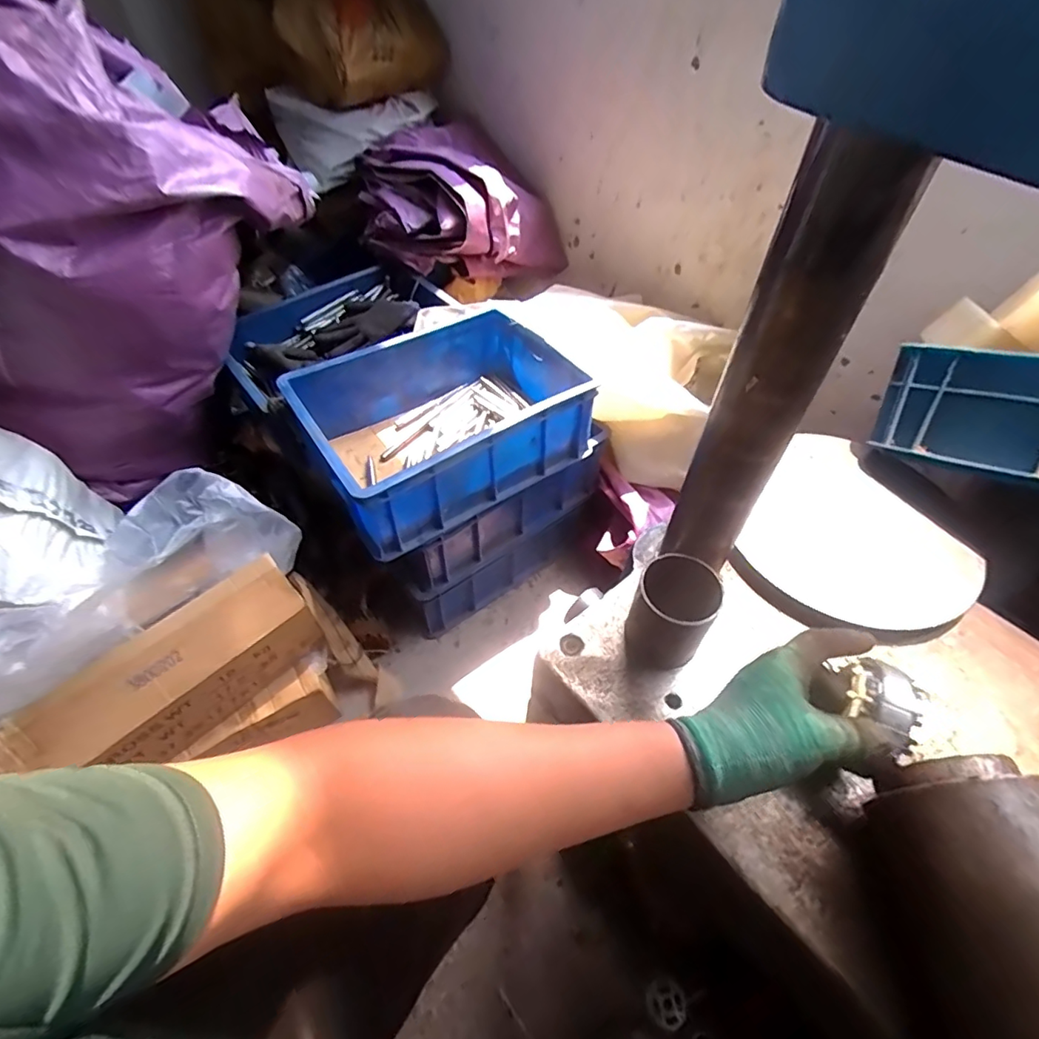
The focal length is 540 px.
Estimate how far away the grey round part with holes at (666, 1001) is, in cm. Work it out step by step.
Endpoints: (667, 976), (667, 1032)
Real size ≈ 7.0 cm
Size in the image = 1032 - 976 = 56 px
Distance from the camera = focal length × real size / size in the image = 540 × 7.0 / 56 = 67.5 cm
